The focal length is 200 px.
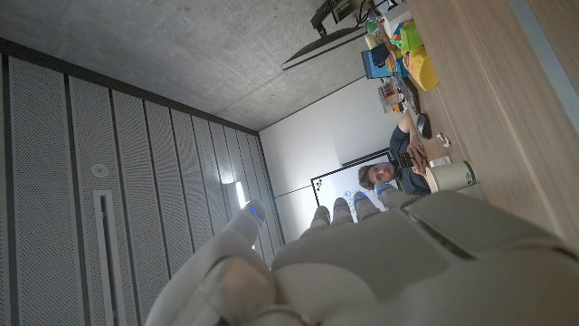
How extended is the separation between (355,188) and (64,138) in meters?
2.031

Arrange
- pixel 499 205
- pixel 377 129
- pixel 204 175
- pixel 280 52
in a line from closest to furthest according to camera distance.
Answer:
pixel 499 205, pixel 280 52, pixel 204 175, pixel 377 129

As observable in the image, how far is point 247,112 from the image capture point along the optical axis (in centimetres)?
226.5

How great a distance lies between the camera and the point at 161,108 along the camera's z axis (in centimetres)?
159.5

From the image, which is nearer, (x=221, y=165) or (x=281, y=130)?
(x=221, y=165)

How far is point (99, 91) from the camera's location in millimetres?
1241

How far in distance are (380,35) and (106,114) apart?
1.636 meters

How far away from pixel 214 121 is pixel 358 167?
1.521 metres

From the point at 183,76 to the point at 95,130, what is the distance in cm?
64.4

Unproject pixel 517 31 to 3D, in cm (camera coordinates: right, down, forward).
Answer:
(24.1, -13.8, 21.3)

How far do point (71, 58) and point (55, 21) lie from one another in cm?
22.9

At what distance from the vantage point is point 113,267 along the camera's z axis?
104.3 centimetres

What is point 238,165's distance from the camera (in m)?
2.223

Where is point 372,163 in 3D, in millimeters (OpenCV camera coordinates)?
(766, -83, 1878)

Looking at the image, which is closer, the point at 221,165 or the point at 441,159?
the point at 441,159

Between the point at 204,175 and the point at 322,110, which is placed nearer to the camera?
the point at 204,175

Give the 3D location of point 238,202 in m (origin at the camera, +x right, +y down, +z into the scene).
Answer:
(-0.491, 0.254, 1.893)

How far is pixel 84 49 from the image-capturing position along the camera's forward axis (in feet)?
3.625

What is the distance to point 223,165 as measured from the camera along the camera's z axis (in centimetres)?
200.7

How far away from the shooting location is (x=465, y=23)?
293 mm

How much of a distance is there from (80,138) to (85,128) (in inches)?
2.59

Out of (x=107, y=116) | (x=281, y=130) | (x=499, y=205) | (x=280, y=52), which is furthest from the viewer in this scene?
(x=281, y=130)

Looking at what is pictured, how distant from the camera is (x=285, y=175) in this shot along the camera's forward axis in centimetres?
259.2
